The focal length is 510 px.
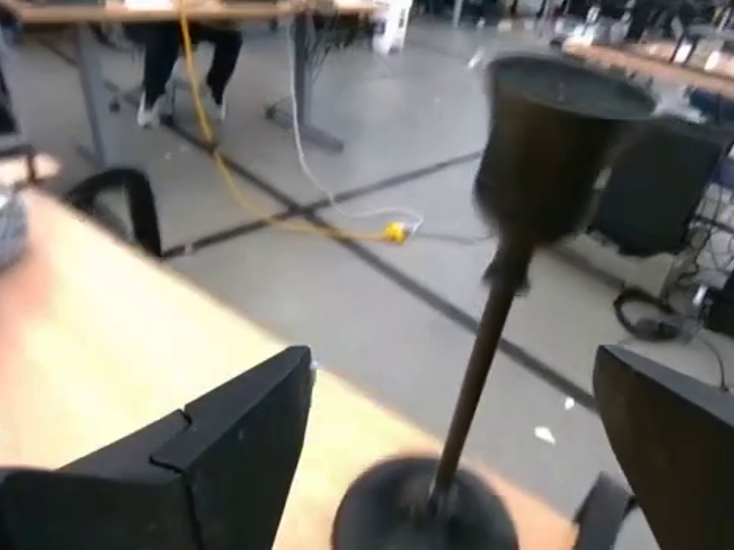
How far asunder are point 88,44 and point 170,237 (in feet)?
2.741

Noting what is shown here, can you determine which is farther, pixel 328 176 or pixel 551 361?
pixel 328 176

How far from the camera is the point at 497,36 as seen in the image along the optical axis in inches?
224.50

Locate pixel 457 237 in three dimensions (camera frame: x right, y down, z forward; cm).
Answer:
(42.9, -17.7, 237.2)

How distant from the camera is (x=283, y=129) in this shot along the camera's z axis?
329.3cm

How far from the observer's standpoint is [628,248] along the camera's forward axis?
6.986ft

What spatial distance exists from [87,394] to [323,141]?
119.40 inches

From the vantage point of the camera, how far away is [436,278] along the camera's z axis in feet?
6.853

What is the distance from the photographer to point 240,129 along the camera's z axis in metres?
3.220

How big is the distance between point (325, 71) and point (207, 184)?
2.364 m

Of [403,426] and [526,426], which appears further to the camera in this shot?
[526,426]

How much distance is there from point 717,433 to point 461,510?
124 millimetres

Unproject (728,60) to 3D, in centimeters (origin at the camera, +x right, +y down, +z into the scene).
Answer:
(146.4, -87.1, 194.9)

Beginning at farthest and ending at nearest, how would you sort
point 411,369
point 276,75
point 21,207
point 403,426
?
1. point 276,75
2. point 411,369
3. point 21,207
4. point 403,426

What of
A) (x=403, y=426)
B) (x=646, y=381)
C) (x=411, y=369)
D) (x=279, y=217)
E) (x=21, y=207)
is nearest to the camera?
(x=646, y=381)

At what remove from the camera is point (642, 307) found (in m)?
2.009

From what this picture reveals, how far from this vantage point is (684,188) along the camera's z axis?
6.311 feet

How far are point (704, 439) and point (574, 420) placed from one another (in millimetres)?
1630

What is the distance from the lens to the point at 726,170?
1958 millimetres

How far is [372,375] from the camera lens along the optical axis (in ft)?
5.295

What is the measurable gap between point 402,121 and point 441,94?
0.858 meters

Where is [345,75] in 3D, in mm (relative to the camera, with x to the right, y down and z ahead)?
(-174, -1715, 4397)

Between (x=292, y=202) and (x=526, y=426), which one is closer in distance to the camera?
(x=526, y=426)
